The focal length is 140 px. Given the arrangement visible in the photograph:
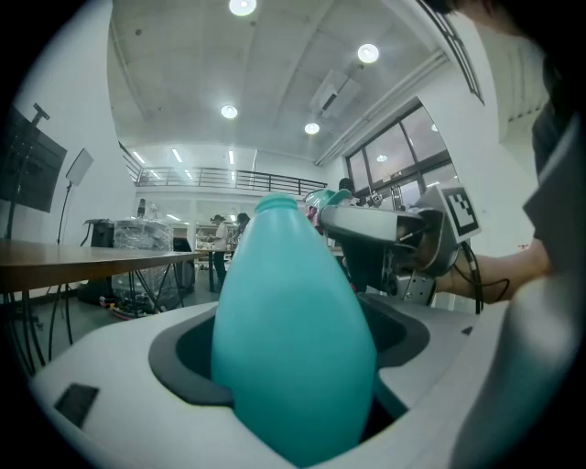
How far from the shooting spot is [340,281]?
2.46 inches

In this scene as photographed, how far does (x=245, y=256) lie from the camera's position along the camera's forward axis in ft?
0.23

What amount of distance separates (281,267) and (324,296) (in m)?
0.02

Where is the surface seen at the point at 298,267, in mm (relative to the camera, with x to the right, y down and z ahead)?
(2, 16, 63)

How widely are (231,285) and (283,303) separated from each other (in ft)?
0.09

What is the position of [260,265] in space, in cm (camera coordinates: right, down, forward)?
(-1.6, 1.6, 6.5)

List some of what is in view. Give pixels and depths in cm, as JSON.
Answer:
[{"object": "bottle", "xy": [293, 340], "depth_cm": 4.7}]

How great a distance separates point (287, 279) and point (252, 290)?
1.6 centimetres

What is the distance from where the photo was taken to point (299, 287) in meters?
0.06

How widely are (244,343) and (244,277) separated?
29 millimetres

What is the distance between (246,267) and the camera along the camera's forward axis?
65 mm

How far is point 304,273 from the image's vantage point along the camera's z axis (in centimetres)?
6.1

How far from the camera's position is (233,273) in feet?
0.21

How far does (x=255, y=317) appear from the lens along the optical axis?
52mm

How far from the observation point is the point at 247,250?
0.07 m
